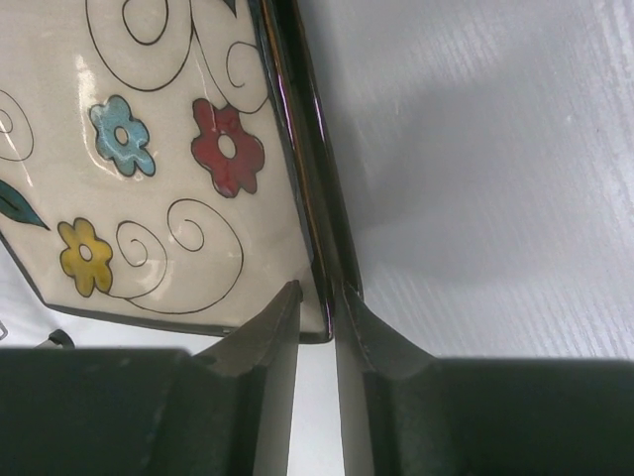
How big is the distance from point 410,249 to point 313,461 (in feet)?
0.570

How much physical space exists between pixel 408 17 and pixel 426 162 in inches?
1.74

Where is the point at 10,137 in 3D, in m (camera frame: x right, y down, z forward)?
(-0.156, -0.054, 0.194)

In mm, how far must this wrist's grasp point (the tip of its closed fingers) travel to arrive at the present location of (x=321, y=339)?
21

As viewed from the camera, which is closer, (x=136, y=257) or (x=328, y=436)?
(x=136, y=257)

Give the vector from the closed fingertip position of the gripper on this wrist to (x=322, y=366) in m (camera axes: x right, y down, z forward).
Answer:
(0.003, 0.046, 0.051)

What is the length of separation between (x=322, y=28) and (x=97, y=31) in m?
0.088

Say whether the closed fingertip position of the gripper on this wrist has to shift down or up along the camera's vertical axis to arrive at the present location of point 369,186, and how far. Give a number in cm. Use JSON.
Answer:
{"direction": "up", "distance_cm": 3.8}

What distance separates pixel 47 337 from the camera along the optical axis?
348 millimetres

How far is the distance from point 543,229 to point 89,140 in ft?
0.617

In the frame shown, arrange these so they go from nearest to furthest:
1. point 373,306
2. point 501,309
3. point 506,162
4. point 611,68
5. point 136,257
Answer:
point 611,68
point 506,162
point 501,309
point 373,306
point 136,257

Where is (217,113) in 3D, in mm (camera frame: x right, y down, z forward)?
(-35, -45, 134)

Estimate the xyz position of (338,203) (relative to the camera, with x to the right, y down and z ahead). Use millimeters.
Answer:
(7, -14, 136)

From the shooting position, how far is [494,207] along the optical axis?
128mm

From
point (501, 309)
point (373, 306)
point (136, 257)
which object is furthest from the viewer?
point (136, 257)

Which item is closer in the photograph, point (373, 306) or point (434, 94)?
point (434, 94)

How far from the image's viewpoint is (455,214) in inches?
5.31

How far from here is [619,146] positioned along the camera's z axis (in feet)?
0.349

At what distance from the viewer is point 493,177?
0.124 meters

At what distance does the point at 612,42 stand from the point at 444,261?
7.9 centimetres

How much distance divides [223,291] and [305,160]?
0.077 m

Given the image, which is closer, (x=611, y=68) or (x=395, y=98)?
(x=611, y=68)

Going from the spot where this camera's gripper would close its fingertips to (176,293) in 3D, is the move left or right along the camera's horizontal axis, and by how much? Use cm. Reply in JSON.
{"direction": "left", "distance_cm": 6.7}

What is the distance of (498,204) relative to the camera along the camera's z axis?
12.7 centimetres

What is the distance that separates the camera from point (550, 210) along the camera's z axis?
121 mm

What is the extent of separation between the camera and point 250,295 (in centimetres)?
16.5

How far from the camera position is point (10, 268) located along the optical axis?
1.036ft
